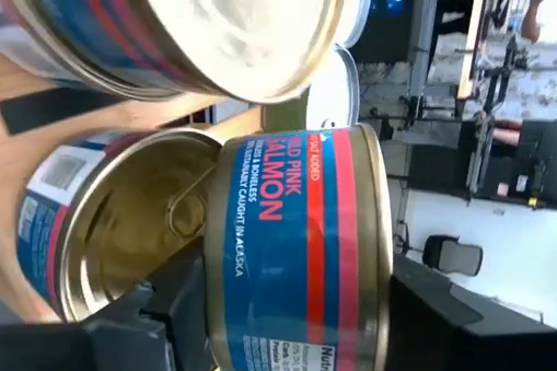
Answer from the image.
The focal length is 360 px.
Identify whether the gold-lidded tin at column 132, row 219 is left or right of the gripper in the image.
Left for the gold-lidded tin at column 132, row 219.
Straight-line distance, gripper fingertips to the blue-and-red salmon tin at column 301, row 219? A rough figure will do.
approx 3 cm
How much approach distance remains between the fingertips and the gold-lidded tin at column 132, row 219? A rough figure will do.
Approx. 1 cm.
